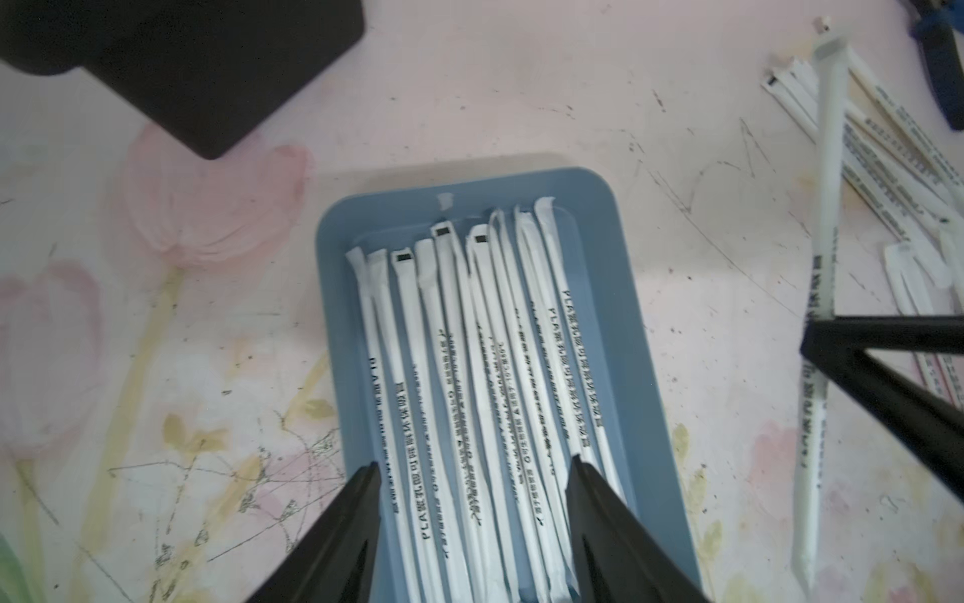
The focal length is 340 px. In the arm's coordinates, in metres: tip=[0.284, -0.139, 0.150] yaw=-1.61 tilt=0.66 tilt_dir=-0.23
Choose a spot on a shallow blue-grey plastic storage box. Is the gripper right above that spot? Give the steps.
Shallow blue-grey plastic storage box: at (376, 220)
Spot straight below the gripper: (448, 416)
Offset right in the image ≈ -0.049 m
Offset up in the image ≈ 0.117 m
Image right, in the arm's axes = (cos(yaw), sin(yaw)) = (cos(-1.61), sin(-1.61)) = (-0.039, -0.999)
Image up, in the arm's axes = (-sin(yaw), cos(yaw)) = (0.999, -0.039)
Move = offset right × image right + offset up × image up = -0.049 × (-0.039, -0.999) + 0.117 × (0.999, -0.039) = (0.119, 0.044) m
Target = tip + move = (0.284, -0.139) + (0.119, 0.044) = (0.403, -0.095) m
Distance to move = √(0.119² + 0.044²) = 0.127 m
Lined up (within 0.02 m)? 0.127 ≥ 0.02, so no
